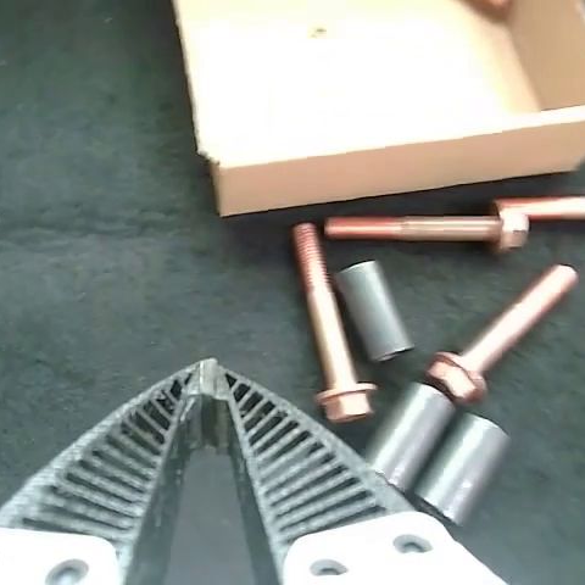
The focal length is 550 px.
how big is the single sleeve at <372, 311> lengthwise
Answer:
It's about 3.6 centimetres long.
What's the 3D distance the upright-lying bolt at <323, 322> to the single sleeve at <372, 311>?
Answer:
Around 1.8 centimetres.
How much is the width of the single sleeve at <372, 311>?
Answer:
Just about 1.7 centimetres.
